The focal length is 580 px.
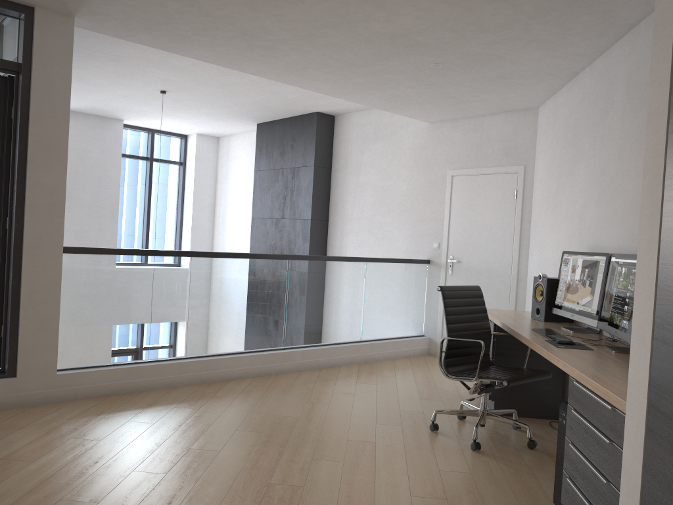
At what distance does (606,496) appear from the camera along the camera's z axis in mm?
2190

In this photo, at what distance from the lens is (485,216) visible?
624cm

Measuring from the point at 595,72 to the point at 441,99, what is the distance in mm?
1694

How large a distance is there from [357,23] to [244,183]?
6.33 m

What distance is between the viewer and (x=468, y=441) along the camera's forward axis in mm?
3815

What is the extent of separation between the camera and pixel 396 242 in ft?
23.7

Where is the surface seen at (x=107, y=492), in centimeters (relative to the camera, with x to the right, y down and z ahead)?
(-109, 114, 277)

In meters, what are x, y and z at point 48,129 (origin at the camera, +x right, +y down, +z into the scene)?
(-1.97, -0.84, 3.99)

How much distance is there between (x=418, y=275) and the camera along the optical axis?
22.0 feet

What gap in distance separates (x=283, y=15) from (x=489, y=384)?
110 inches

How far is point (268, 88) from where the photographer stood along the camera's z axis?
6879mm

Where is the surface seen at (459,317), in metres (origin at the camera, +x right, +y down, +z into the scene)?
(0.84, 0.45, 4.01)

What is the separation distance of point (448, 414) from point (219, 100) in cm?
533

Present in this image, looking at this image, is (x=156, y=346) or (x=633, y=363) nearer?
(x=633, y=363)

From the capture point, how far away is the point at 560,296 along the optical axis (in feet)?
13.7

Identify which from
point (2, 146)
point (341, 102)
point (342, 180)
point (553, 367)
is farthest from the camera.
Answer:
point (342, 180)

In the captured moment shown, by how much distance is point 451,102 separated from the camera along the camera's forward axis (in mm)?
5824

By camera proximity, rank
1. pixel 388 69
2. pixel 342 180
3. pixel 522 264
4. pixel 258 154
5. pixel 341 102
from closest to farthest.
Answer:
1. pixel 388 69
2. pixel 522 264
3. pixel 341 102
4. pixel 342 180
5. pixel 258 154

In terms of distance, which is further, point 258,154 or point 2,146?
point 258,154

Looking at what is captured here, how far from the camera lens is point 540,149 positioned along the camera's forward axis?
5.65 m

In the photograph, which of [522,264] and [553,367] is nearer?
[553,367]

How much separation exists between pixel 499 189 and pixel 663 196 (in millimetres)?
4295

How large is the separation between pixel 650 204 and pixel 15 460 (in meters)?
3.22
